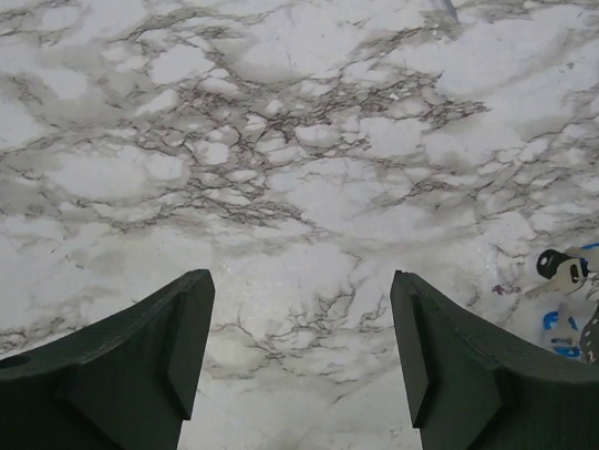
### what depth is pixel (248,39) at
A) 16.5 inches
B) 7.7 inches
A

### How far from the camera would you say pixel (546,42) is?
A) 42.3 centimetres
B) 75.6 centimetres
A

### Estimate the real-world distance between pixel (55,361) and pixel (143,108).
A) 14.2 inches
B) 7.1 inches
A

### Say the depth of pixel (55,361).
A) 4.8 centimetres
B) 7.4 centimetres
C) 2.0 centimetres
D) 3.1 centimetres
B

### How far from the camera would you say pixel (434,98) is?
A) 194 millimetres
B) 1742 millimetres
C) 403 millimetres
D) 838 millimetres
C

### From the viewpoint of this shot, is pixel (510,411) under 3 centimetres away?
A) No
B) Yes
A

